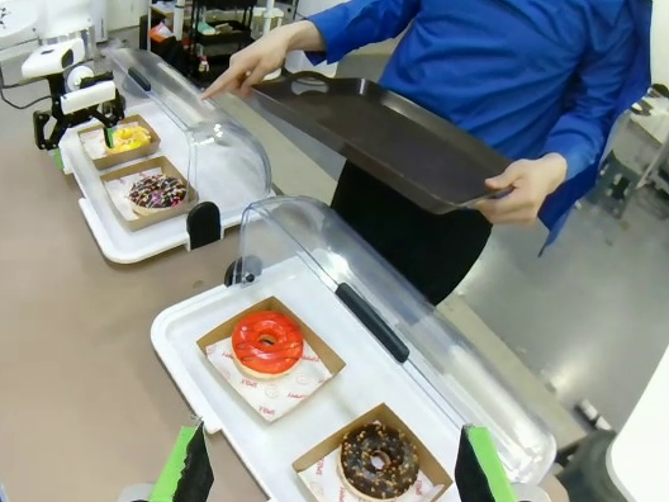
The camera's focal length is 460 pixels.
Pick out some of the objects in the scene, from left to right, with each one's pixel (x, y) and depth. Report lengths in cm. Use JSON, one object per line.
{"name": "cardboard tray", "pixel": [104, 162], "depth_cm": 75.9}
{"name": "yellow donut", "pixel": [131, 137], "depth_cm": 79.7}
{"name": "chocolate sprinkle donut", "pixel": [153, 192], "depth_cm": 71.5}
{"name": "cardboard tray", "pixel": [164, 164], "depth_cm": 77.6}
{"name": "white tray with clear lid", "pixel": [227, 167], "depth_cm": 65.6}
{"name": "red frosted donut", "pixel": [265, 344], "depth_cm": 56.7}
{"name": "cardboard tray", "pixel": [332, 363], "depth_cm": 57.2}
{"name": "chocolate donut", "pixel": [380, 462], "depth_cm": 49.7}

